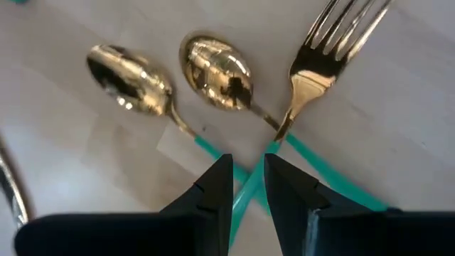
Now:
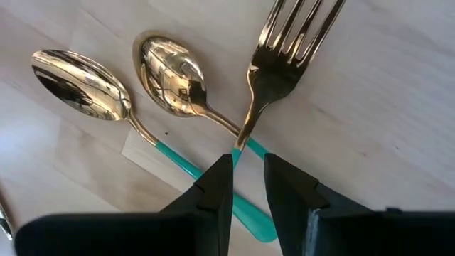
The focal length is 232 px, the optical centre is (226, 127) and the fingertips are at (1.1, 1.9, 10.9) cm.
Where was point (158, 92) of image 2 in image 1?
[202, 88]
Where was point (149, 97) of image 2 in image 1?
[193, 92]
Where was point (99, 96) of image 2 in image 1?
[145, 91]
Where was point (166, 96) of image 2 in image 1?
[209, 91]
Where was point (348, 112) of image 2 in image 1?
[382, 111]
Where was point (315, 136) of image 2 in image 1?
[350, 132]
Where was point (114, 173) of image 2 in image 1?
[145, 167]
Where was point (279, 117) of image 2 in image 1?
[317, 114]
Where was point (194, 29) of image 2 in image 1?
[240, 29]
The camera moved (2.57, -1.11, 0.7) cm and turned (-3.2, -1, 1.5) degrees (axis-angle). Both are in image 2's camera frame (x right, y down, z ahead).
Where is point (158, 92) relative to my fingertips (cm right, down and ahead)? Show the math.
Same point in image 1: (202, 88)
Lens distortion: small
With the camera's turn undone = (202, 88) rotated by (3.2, 1, -1.5) degrees = (205, 75)
Shift in x = 205 - 158 = 47 px
Pixels from centre = 205 - 226 = -21 px
Depth = (focal length * move right - pixels from centre * move ahead) / shift = (232 * 2.57 - (-21) * 0.7) / 47 = (596.24 - (-14.7)) / 47 = 610.94 / 47 = 13.0 cm
Right of the camera = (x - centre x) * depth / focal length = (158 - 226) * 13.0 / 232 = -3.8 cm
Down from the camera = (y - centre y) * depth / focal length = (92 - 127) * 13.0 / 232 = -2.0 cm
From the fingertips = (right, down, depth) - fingertips = (-3.8, -2.0, 13.0) - (1.1, 1.9, 10.9) = (-4.9, -3.9, 2.1) cm
Between the fingers? no
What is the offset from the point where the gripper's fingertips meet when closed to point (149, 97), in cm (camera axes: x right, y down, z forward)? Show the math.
Same point in image 1: (193, 92)
Lens distortion: small
With the camera's turn undone = (193, 92) rotated by (3.2, 1, -1.5) degrees = (196, 80)
Shift in x = 196 - 149 = 47 px
Pixels from centre = 196 - 226 = -30 px
Depth = (focal length * move right - pixels from centre * move ahead) / shift = (232 * 2.57 - (-30) * 0.7) / 47 = (596.24 - (-21)) / 47 = 617.24 / 47 = 13.1 cm
Right of the camera = (x - centre x) * depth / focal length = (149 - 226) * 13.1 / 232 = -4.3 cm
Down from the camera = (y - centre y) * depth / focal length = (97 - 127) * 13.1 / 232 = -1.7 cm
From the fingertips = (right, down, depth) - fingertips = (-4.3, -1.7, 13.1) - (1.1, 1.9, 10.9) = (-5.4, -3.6, 2.2) cm
Between the fingers? no
